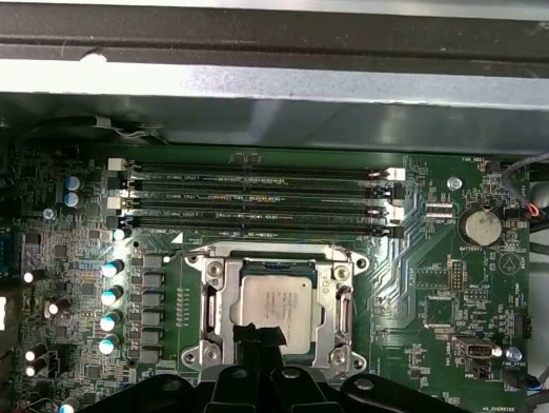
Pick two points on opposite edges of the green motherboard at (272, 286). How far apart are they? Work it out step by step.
Actual span ≈ 28.3 cm
Edge pixels: (21, 287), (528, 285)
Apparent span = √((528 - 21)² + (287 - 285)²) = 507 px
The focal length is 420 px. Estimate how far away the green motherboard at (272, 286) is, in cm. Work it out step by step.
Depth = focal length · actual span / apparent span = 420 · 28.3 / 507 = 23.4 cm
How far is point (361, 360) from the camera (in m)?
0.231
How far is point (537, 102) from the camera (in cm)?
8.6
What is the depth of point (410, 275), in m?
0.233
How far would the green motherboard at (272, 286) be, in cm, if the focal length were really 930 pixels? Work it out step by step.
Depth = focal length · actual span / apparent span = 930 · 28.3 / 507 = 51.9 cm
